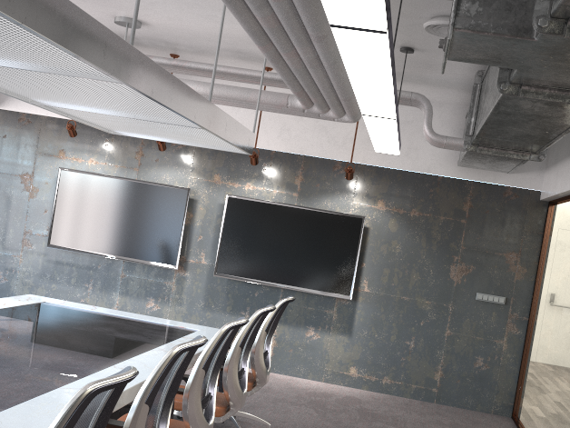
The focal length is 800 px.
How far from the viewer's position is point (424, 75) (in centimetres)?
783

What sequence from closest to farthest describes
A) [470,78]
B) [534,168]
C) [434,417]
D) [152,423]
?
1. [152,423]
2. [470,78]
3. [434,417]
4. [534,168]

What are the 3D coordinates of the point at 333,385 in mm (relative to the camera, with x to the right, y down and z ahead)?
(553, 1951, 9057)

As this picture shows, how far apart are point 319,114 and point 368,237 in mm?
2029

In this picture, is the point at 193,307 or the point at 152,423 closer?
the point at 152,423

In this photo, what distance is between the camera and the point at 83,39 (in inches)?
140

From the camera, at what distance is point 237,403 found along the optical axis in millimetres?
5339

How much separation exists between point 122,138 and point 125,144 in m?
0.07

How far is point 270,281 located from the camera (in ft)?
30.1

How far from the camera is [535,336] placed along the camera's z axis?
8.34m

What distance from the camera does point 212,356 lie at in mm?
4313

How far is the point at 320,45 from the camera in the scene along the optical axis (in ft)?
15.8

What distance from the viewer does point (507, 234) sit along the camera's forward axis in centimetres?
891

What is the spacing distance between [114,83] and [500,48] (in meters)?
1.92

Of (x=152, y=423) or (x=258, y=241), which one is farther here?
(x=258, y=241)

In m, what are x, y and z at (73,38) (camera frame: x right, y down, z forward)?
(-0.89, -0.74, 3.46)

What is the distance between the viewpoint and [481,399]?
29.1 ft

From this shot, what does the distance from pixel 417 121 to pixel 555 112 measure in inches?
163

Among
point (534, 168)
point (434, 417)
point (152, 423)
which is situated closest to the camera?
point (152, 423)

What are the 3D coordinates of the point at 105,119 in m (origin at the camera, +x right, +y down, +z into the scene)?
(-1.43, -0.75, 6.48)

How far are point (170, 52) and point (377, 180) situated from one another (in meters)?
2.68

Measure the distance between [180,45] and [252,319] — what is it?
405 centimetres
